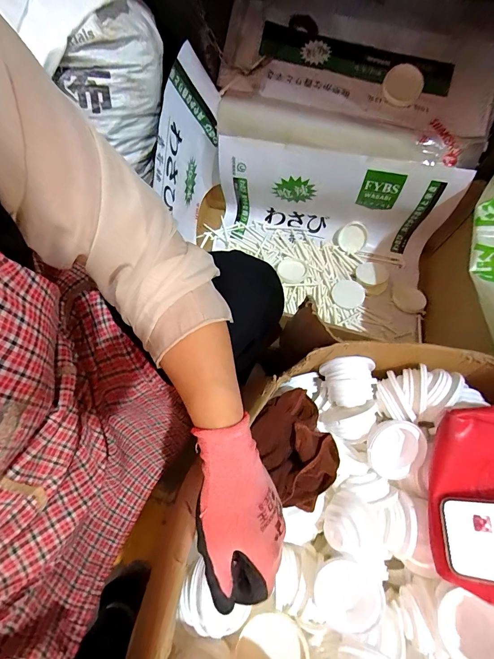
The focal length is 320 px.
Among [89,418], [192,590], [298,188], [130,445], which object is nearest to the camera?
[192,590]

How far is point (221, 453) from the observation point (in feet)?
0.841

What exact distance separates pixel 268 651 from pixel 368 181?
2.786 ft

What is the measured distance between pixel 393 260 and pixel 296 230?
0.289 metres

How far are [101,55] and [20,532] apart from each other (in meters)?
0.614

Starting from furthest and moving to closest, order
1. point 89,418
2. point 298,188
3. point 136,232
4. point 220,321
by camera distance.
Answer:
point 298,188, point 89,418, point 220,321, point 136,232

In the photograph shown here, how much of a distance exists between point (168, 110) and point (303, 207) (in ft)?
1.358

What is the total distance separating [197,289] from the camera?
30.5 cm

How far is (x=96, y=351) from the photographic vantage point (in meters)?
0.381

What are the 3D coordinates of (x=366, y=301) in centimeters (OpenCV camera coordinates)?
(31.4, -7.4, 85.3)

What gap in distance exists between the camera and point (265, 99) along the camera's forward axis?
0.668 meters

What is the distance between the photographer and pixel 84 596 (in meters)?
0.387

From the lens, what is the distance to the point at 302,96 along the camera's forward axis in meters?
0.663

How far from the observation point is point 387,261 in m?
0.924

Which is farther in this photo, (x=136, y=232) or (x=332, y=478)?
(x=332, y=478)

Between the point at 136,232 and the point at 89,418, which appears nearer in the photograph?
the point at 136,232

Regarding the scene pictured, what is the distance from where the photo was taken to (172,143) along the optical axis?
64.2 cm

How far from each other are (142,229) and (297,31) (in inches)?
25.11

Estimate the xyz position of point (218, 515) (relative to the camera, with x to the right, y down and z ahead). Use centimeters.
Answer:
(-2.2, 14.3, 25.0)

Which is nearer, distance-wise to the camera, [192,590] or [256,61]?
[192,590]

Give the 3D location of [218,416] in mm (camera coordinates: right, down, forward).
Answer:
(-24, 72, 270)

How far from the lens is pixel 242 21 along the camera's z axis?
0.594 metres

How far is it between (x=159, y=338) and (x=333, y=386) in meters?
0.256
